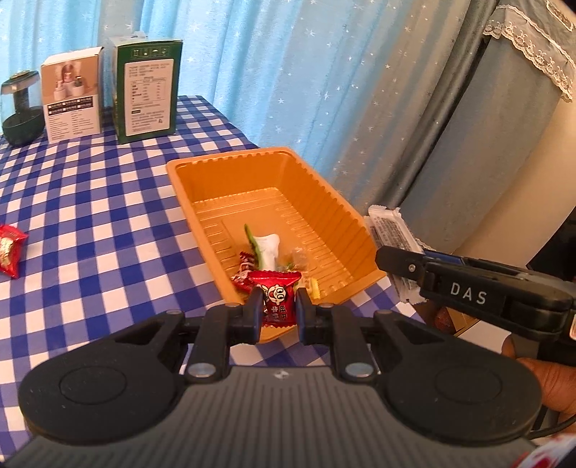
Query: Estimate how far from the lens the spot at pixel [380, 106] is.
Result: About 100.8 cm.
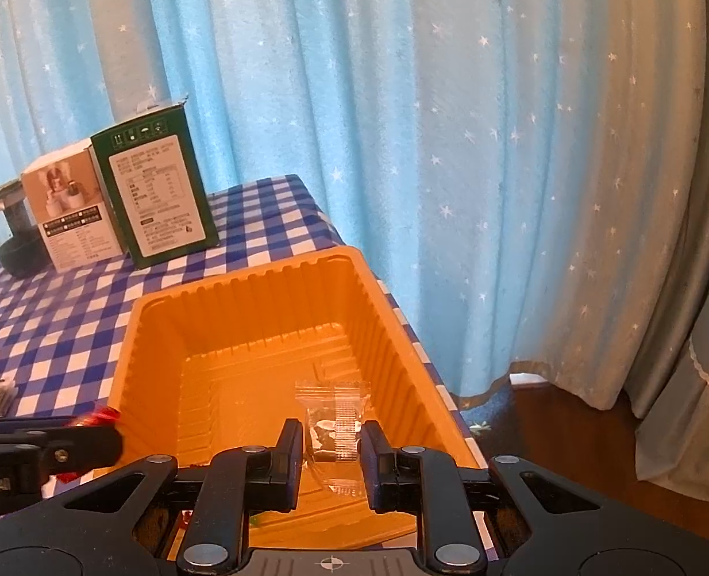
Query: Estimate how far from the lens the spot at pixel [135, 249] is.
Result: About 53.6 cm.
